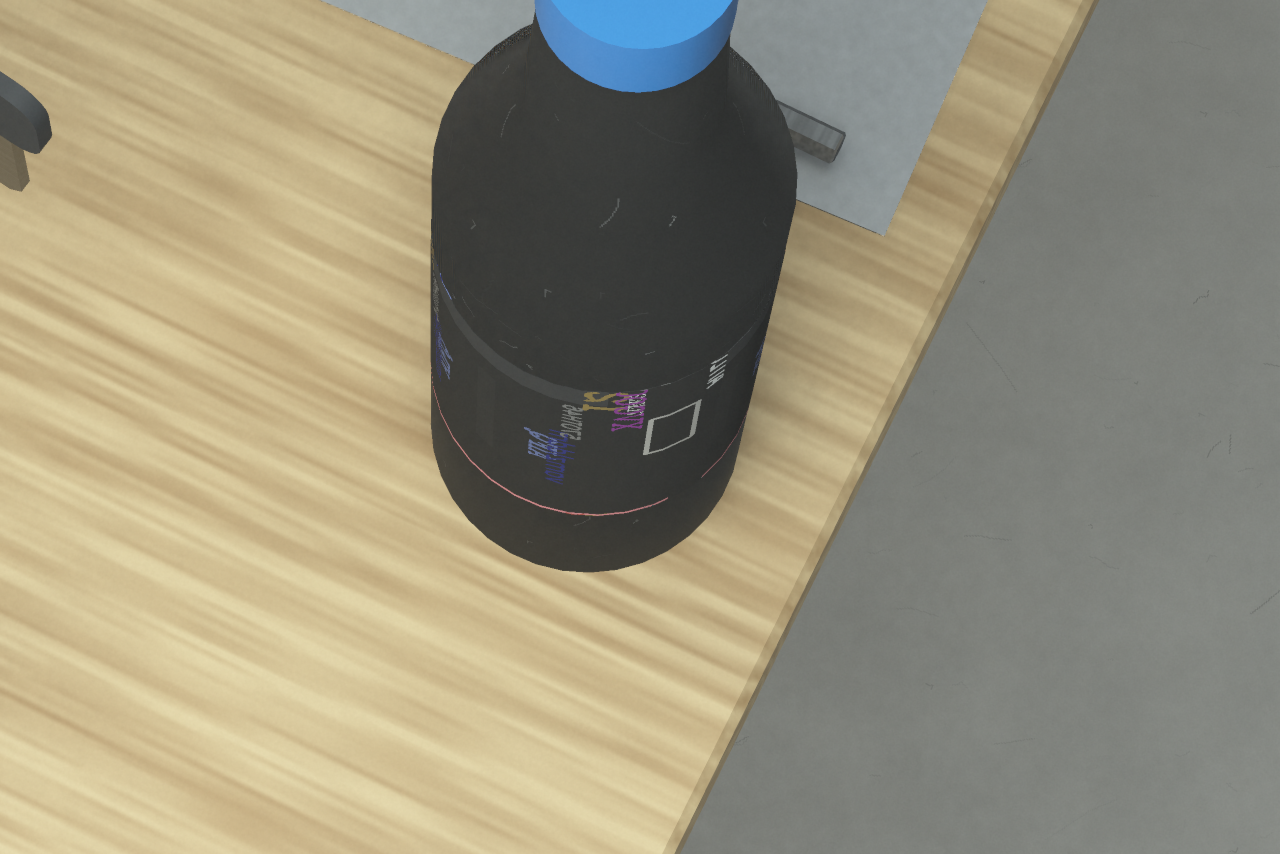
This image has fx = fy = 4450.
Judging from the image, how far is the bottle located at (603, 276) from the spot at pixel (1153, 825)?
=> 96 cm
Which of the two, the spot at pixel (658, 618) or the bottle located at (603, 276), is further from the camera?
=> the spot at pixel (658, 618)
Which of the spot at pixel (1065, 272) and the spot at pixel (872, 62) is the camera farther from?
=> the spot at pixel (1065, 272)
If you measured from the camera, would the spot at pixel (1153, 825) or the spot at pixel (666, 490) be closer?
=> the spot at pixel (666, 490)
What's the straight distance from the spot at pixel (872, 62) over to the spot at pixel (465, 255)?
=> 19 cm
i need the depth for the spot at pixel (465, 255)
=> 72 cm
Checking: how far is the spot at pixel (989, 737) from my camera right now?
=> 163 cm
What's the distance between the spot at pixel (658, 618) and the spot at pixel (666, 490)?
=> 5 cm
